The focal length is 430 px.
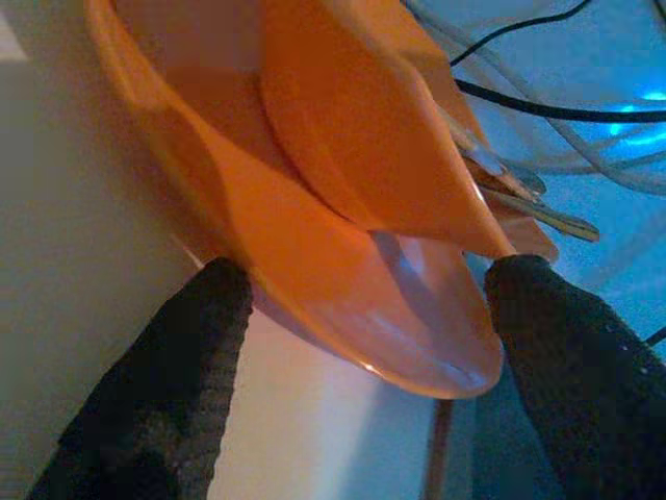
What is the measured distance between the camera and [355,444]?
0.120 m

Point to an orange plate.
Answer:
(343, 302)

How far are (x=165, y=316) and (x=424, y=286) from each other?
0.358 ft

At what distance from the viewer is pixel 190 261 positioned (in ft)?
0.307

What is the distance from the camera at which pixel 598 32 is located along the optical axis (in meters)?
0.310

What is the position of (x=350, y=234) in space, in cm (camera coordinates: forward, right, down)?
(14.6, 0.5, -0.5)

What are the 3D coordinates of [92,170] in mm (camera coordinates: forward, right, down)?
(89, -51, -17)

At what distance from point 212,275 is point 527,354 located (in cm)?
6.5

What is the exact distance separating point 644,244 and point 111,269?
398 millimetres

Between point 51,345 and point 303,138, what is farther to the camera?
point 303,138

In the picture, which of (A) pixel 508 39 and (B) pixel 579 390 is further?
(A) pixel 508 39

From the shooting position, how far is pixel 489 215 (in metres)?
0.100

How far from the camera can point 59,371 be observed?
75 mm

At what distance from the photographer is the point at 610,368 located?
65 mm

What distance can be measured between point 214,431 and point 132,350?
0.063 ft

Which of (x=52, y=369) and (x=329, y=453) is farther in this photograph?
(x=329, y=453)

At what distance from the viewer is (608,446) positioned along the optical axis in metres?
0.061

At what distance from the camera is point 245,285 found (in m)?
0.087
